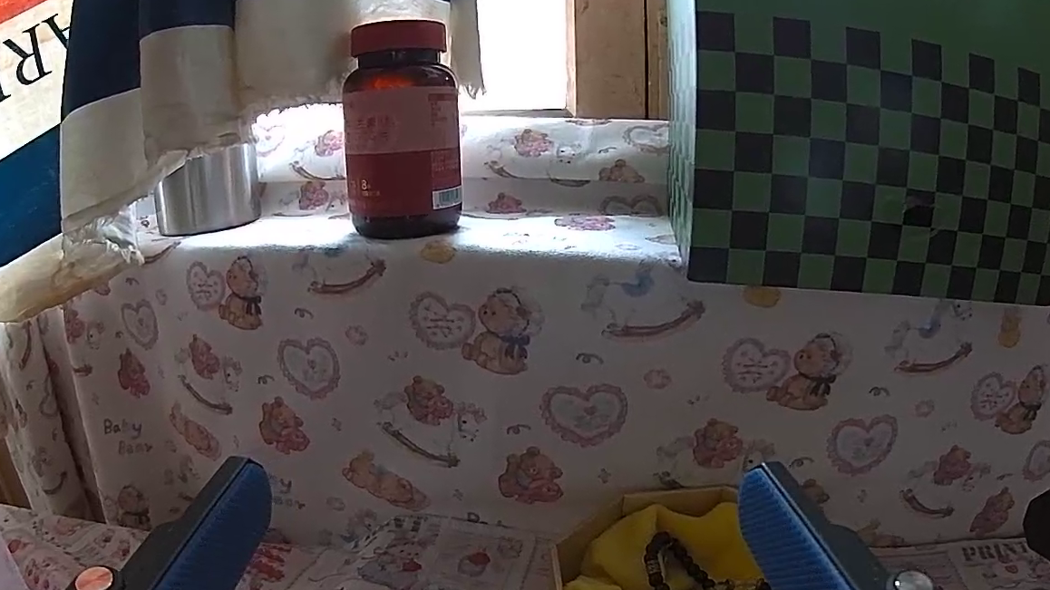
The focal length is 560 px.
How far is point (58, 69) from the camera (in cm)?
23.6
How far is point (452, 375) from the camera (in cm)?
24.6
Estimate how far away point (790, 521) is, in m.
0.08
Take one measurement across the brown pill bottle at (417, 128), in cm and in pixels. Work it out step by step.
Physical size ≈ 5.4 cm
Edges: (343, 131), (458, 127)
Size in pixels = sqrt((458 - 343)^2 + (131 - 127)^2) = 115 px
